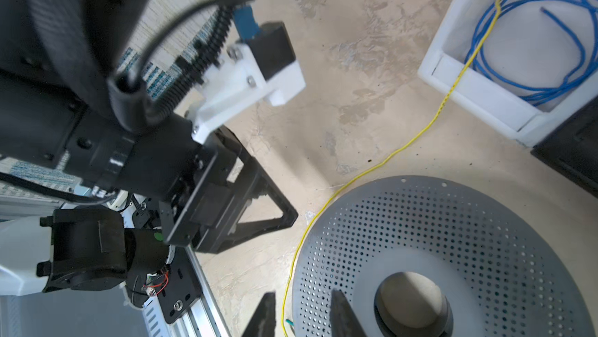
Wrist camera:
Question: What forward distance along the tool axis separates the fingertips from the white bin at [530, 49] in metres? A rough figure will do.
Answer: The gripper's remaining advance to be level with the white bin is 0.20 meters.

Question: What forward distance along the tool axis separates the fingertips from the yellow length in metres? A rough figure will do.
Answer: The gripper's remaining advance to be level with the yellow length is 0.21 meters.

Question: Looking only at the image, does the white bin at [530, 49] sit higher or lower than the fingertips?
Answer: In the image, the white bin at [530, 49] appears higher than the fingertips.

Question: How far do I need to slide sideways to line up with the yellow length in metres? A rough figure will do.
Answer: The left/right gap between the gripper fingers and the yellow length measures 0.19 meters to the right.

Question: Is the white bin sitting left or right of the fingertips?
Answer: Compared with the jaws, the white bin is off to the right.

